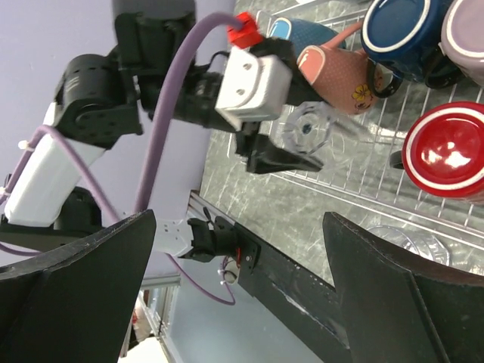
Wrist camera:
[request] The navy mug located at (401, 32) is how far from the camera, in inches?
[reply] 11.5 inches.
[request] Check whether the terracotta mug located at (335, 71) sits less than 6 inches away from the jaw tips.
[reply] No.
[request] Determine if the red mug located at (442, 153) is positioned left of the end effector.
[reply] No.
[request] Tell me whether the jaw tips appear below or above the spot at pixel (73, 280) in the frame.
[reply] Above.
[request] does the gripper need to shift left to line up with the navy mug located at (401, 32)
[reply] No.
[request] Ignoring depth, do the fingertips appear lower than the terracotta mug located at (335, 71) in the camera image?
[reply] Yes.
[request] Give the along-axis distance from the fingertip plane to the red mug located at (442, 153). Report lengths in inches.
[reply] 3.9 inches.
